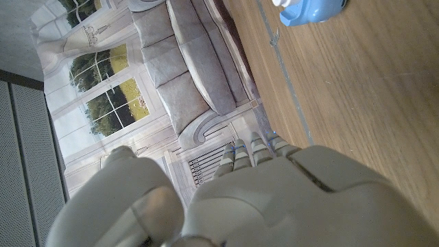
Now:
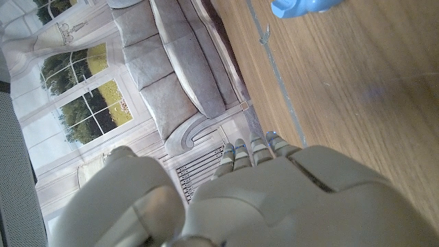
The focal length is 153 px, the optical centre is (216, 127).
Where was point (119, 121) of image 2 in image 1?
[137, 116]
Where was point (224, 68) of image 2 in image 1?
[235, 67]
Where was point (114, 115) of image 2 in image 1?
[133, 110]
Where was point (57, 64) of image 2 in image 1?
[84, 63]
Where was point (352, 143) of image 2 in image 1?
[350, 135]
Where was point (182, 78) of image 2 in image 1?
[195, 77]
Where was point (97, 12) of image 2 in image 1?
[119, 16]
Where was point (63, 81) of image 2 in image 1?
[89, 79]
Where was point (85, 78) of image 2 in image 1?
[108, 76]
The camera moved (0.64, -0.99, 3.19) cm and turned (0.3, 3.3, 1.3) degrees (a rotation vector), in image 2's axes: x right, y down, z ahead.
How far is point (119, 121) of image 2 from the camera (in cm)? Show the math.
Same point in image 1: (137, 116)
Lens distortion: small
Without the rotation = (137, 116) rotated by (-0.3, -3.3, -1.3) degrees = (125, 118)
Shift in x = 125 - 119 = 6 px, too small to triangulate
Depth: about 57.8 cm
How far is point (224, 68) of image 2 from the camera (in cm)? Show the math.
Same point in image 1: (235, 67)
Lens distortion: small, but non-square pixels can throw off triangulation
Depth: about 56.8 cm
